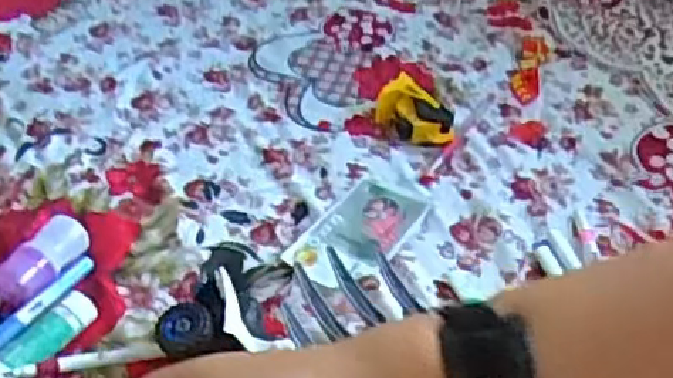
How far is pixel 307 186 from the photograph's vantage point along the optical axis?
2.395 feet

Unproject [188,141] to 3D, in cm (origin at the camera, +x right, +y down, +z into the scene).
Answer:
(-12.9, -4.1, 77.9)

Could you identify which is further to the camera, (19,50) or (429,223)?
(19,50)

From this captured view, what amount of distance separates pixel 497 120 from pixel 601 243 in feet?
0.540

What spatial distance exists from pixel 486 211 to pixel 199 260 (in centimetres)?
23.0

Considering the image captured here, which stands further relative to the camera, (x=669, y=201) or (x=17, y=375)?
(x=669, y=201)

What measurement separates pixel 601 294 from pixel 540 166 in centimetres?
40.3

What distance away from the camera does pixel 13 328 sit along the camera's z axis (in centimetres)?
59.5

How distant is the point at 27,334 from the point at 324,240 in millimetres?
221

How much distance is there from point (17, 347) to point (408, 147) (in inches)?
14.21

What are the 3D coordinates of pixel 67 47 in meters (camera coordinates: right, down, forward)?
(-0.265, -0.139, 0.888)

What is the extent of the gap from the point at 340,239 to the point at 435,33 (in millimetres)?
346

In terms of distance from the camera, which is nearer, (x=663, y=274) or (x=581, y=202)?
(x=663, y=274)

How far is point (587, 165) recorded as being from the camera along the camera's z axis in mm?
764

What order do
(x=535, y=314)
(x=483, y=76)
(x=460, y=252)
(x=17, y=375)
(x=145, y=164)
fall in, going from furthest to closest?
1. (x=483, y=76)
2. (x=145, y=164)
3. (x=460, y=252)
4. (x=17, y=375)
5. (x=535, y=314)

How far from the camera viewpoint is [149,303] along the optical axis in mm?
634

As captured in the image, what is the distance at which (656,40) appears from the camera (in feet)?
3.073

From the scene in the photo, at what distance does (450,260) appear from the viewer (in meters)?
0.672

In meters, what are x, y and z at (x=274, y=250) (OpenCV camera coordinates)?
(-0.047, 0.047, 0.671)

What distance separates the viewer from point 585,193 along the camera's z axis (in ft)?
2.396

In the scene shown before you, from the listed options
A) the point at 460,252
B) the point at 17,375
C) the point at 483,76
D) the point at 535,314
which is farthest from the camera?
the point at 483,76

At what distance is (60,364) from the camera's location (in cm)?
56.8

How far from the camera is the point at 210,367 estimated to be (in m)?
0.358
